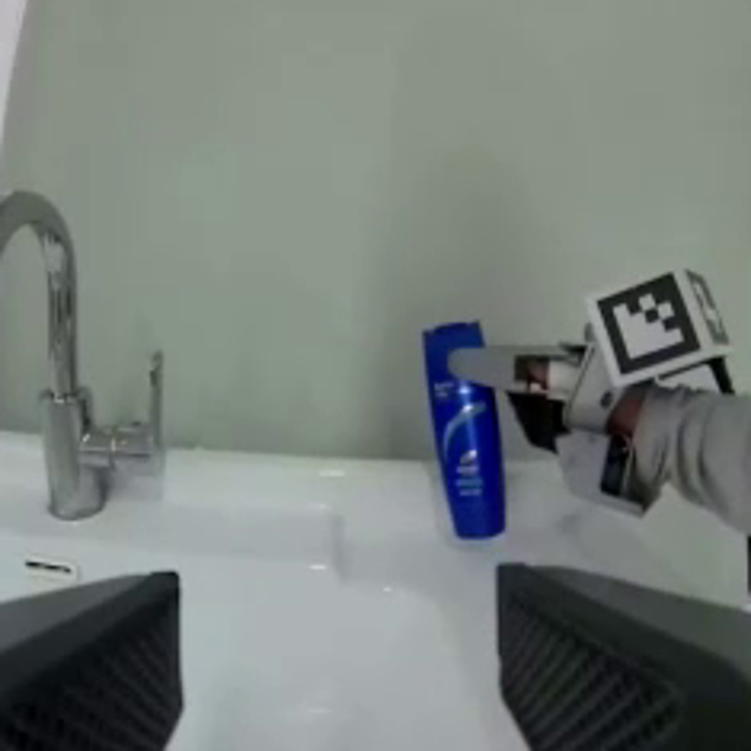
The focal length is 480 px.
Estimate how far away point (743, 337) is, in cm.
56.5
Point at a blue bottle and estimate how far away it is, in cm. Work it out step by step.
Pixel: (464, 407)
Endpoints: (454, 323), (478, 539)
Size in the image = √((478 − 454)² + (539 − 323)²) = 217 px
True size ≈ 17.6 cm
Depth = focal length × true size / size in the image = 480 × 17.6 / 217 = 38.9 cm
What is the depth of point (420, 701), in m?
0.261
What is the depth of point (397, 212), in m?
0.543
